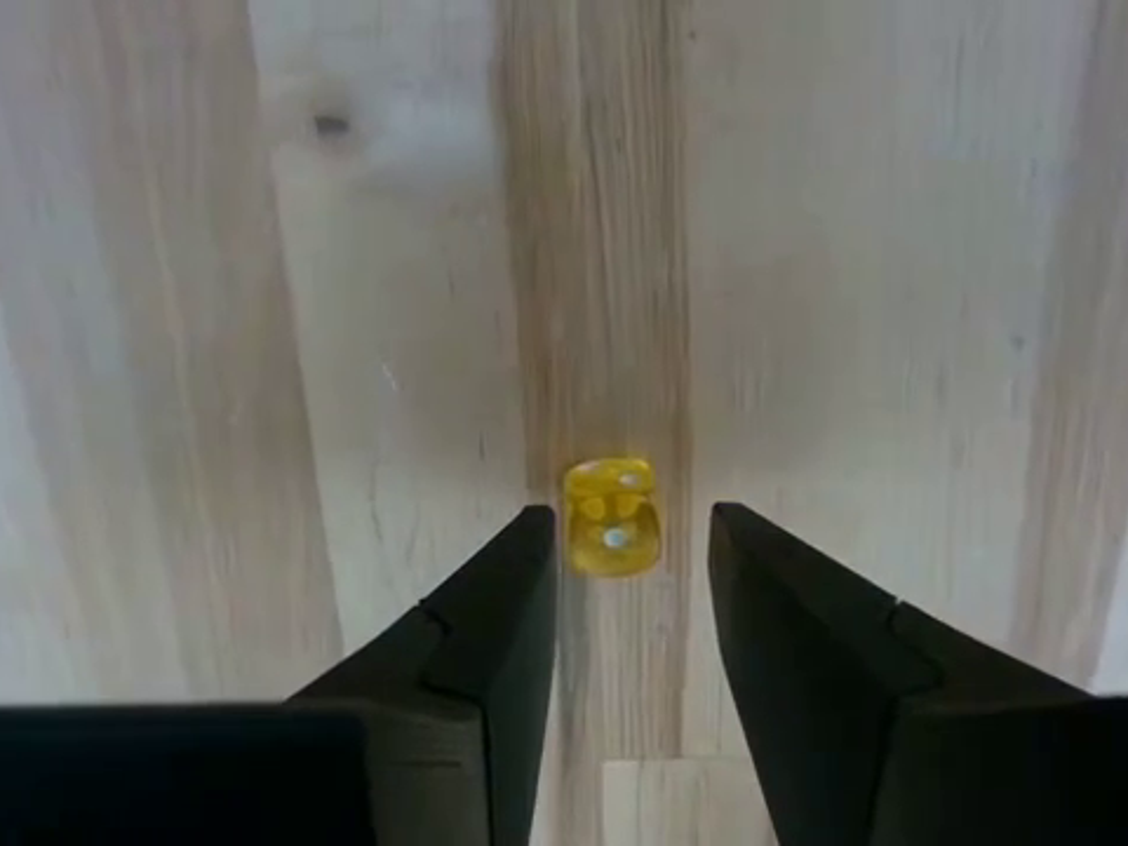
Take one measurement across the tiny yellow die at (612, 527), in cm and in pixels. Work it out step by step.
Real size ≈ 1.9 cm
Endpoints: (609, 456), (615, 576)
Apparent size = √((615 - 609)² + (576 - 456)²) = 120 px
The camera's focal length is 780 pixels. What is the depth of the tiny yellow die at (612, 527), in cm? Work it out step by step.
Distance = focal length × real size / apparent size = 780 × 1.9 / 120 = 12.3 cm
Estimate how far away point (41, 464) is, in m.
0.120
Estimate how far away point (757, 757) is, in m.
0.089
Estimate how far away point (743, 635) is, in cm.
9.2
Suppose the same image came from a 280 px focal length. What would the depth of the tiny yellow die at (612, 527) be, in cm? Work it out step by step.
Distance = focal length × real size / apparent size = 280 × 1.9 / 120 = 4.4 cm
